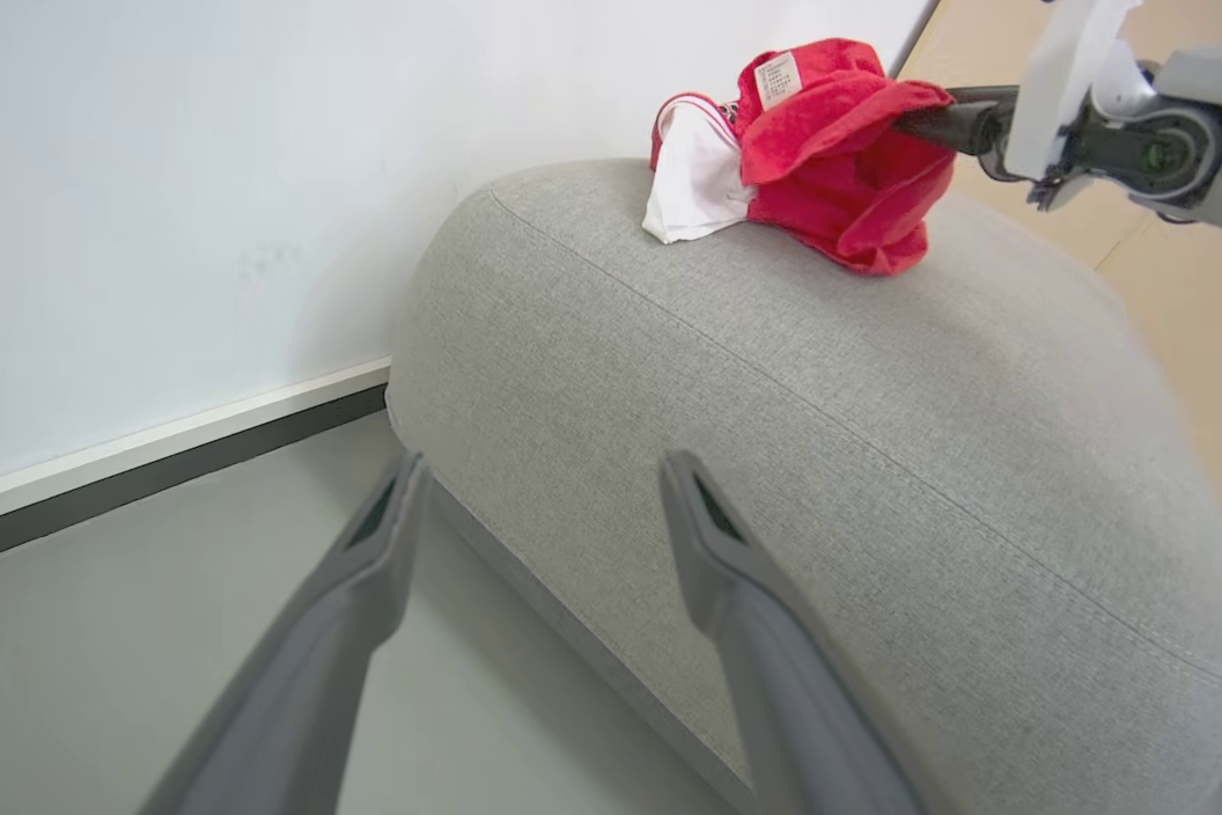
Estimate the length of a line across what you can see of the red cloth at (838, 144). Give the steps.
Actual size ~ 12.5 cm
Opposite edges: (806, 242), (871, 49)
Size in pixels = sqrt((871 - 806)**2 + (242 - 49)**2) = 204 px
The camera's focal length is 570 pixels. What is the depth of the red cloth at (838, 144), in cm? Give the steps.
Distance from the camera = focal length * actual size / size in pixels = 570 * 12.5 / 204 = 34.9 cm
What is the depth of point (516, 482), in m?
0.41
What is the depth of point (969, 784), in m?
0.27
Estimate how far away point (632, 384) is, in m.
0.33
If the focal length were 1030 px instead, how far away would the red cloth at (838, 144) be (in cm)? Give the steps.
Distance from the camera = focal length * actual size / size in pixels = 1030 * 12.5 / 204 = 63.1 cm
